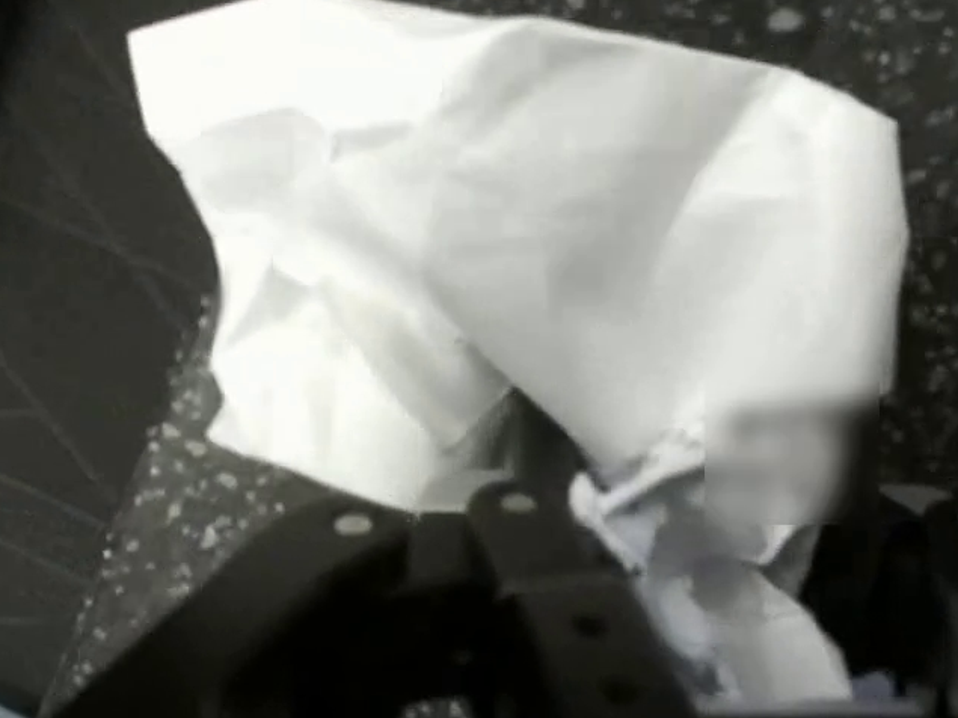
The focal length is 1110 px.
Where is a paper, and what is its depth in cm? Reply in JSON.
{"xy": [561, 211], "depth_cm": 13.6}
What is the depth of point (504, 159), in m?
0.137
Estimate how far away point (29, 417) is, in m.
1.214
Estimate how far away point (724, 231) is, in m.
0.136
